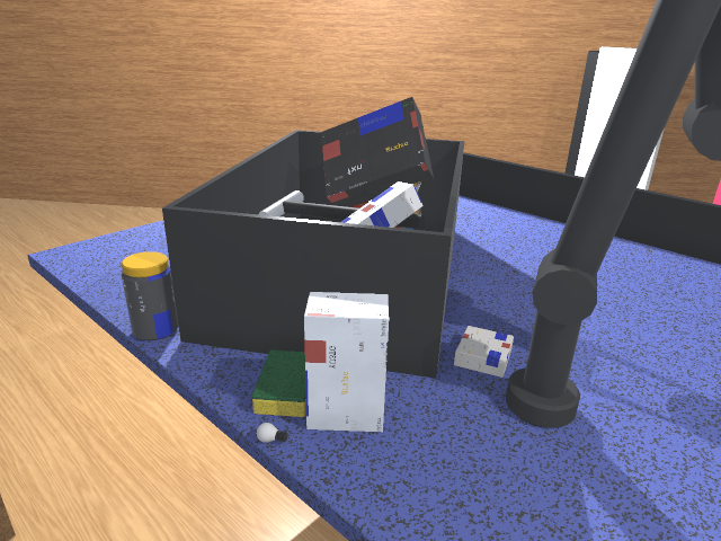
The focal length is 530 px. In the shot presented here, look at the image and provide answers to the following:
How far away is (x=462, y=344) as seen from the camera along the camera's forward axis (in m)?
0.802

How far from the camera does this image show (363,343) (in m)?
0.608

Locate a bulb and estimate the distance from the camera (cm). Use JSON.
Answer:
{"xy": [270, 433], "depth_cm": 63.3}

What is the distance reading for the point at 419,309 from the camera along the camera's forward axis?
2.382 feet

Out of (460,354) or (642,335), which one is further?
(642,335)

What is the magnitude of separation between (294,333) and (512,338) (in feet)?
1.091

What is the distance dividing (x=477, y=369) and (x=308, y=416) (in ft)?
0.887

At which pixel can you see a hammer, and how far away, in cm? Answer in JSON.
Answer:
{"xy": [326, 211], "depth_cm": 96.6}

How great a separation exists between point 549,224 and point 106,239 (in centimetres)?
106.9

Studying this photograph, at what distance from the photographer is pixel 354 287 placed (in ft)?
2.404

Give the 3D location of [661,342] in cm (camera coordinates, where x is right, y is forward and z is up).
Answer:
(49.3, 87.0, -11.7)

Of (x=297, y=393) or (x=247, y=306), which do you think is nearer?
(x=297, y=393)

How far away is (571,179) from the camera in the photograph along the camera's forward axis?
4.361 feet

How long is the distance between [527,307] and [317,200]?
598 mm

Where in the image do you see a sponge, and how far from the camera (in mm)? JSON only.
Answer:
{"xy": [282, 386], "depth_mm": 694}

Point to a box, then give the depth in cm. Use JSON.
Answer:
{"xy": [346, 361], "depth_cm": 62.0}

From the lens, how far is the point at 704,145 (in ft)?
1.871

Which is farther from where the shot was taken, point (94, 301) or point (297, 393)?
point (94, 301)

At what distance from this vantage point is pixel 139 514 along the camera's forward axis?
1599mm

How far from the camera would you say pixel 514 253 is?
1.190 m

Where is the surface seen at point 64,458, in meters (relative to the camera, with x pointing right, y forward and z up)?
(-0.996, 1.792, -0.632)
